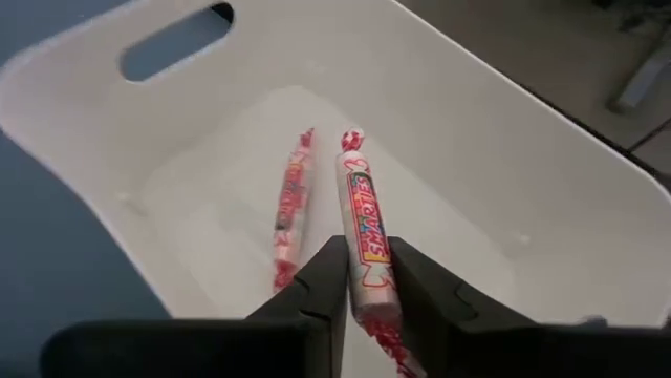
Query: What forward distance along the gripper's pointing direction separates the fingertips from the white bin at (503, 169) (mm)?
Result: That'd be 43 millimetres.
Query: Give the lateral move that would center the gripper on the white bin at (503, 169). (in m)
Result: 0.060 metres right to line up with the white bin at (503, 169).
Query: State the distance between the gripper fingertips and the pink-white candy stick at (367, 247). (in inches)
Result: About 0.6 inches.
